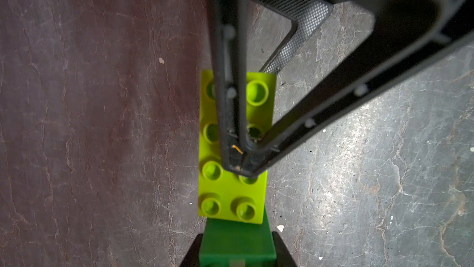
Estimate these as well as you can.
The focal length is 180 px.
### Say how far the tool tip is from the lime brick @ (232, 186).
~3.4 cm.

### Tell me how far the end effector's fingertips are from the dark green brick @ (238, 242).
~2.1 cm.

